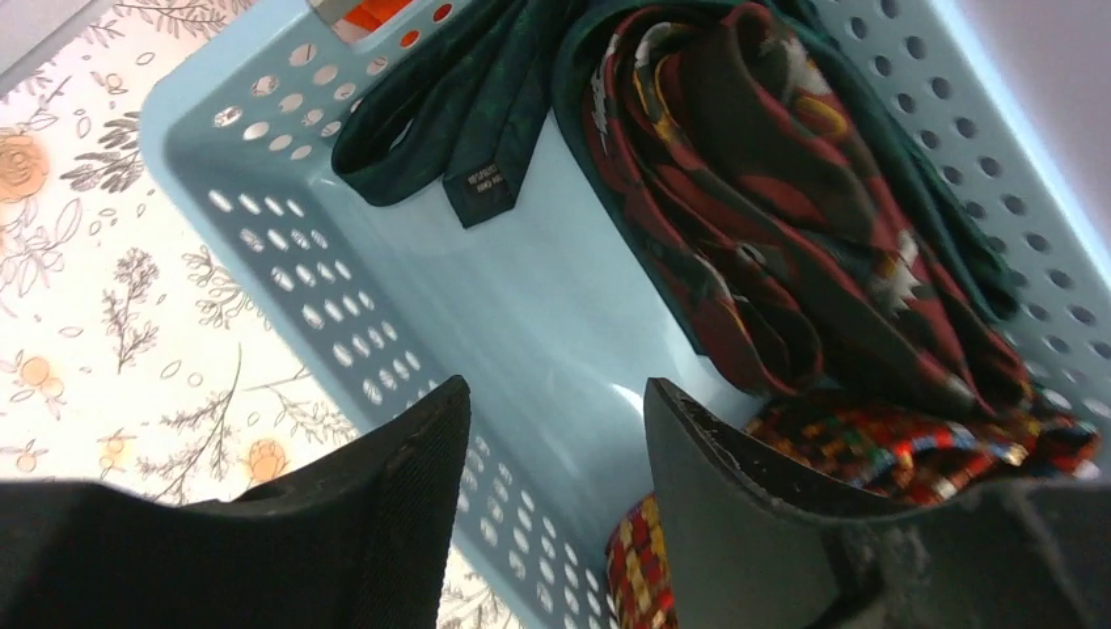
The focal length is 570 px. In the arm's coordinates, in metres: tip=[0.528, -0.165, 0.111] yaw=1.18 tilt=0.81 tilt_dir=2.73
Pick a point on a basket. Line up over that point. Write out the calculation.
Basket: pixel (515, 302)
Spot straight below the gripper: (554, 347)
Error right in the image ≈ -0.016 m
Error up in the image ≈ 0.020 m
Image right, in the arm's axes = (cos(yaw), sin(yaw)) = (cos(1.18), sin(1.18)) = (0.381, 0.925)
Image up, in the arm's axes = (-sin(yaw), cos(yaw)) = (-0.925, 0.381)
Move = error right × image right + error up × image up = -0.016 × (0.381, 0.925) + 0.020 × (-0.925, 0.381) = (-0.025, -0.007) m
Goal = tip + move = (0.528, -0.165) + (-0.025, -0.007) = (0.503, -0.172) m
Length of the move = √((-0.025)² + (-0.007)²) = 0.026 m
Lined up already (within 0.02 m)? 0.026 ≥ 0.02, so no
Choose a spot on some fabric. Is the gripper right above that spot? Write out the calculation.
Fabric: pixel (446, 121)
Spot straight below the gripper: (554, 347)
Error right in the image ≈ -0.043 m
Error up in the image ≈ 0.093 m
Image right, in the arm's axes = (cos(yaw), sin(yaw)) = (cos(1.18), sin(1.18)) = (0.381, 0.925)
Image up, in the arm's axes = (-sin(yaw), cos(yaw)) = (-0.925, 0.381)
Move = error right × image right + error up × image up = -0.043 × (0.381, 0.925) + 0.093 × (-0.925, 0.381) = (-0.102, -0.004) m
Goal = tip + move = (0.528, -0.165) + (-0.102, -0.004) = (0.426, -0.169) m
Length of the move = √((-0.102)² + (-0.004)²) = 0.102 m
Lined up (within 0.02 m)? 0.102 ≥ 0.02, so no
